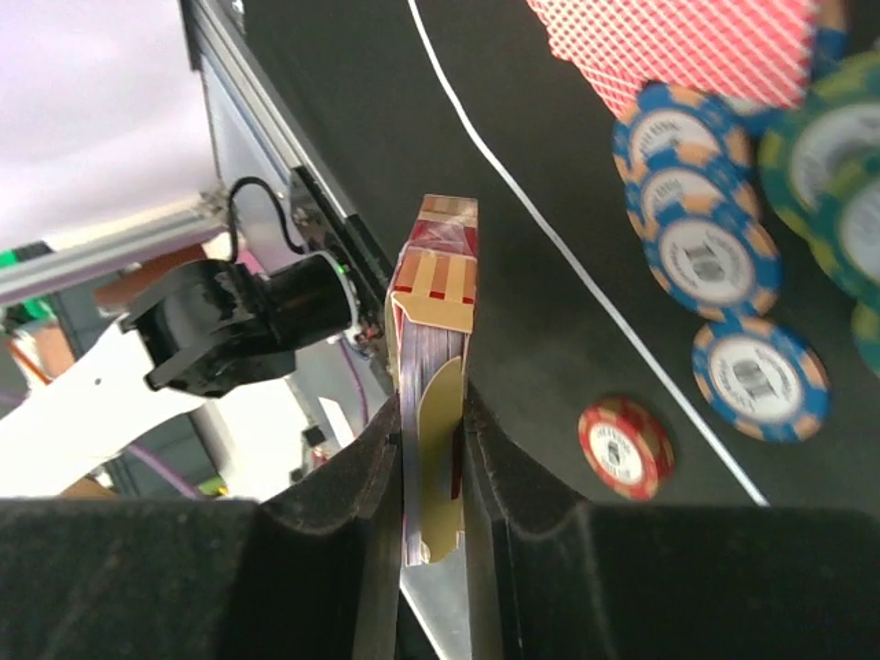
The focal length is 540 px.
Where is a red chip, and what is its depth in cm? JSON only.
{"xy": [624, 443], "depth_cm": 20.7}
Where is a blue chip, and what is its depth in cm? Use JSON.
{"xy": [759, 374], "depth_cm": 15.8}
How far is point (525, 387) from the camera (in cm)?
27.7
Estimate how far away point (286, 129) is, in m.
0.418
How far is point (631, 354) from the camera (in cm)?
20.4
